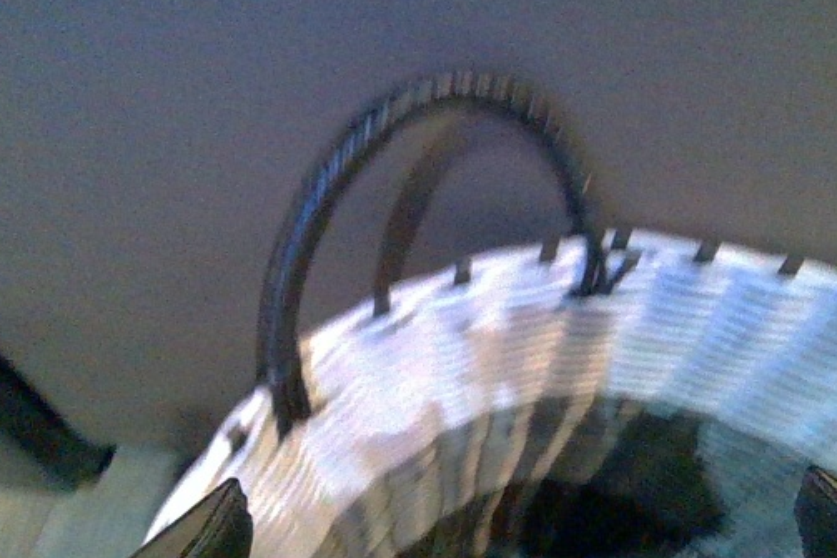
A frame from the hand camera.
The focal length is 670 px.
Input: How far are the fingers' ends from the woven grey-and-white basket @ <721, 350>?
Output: 232 mm
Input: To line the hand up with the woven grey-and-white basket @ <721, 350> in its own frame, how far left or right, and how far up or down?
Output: 113 mm right, 85 mm down
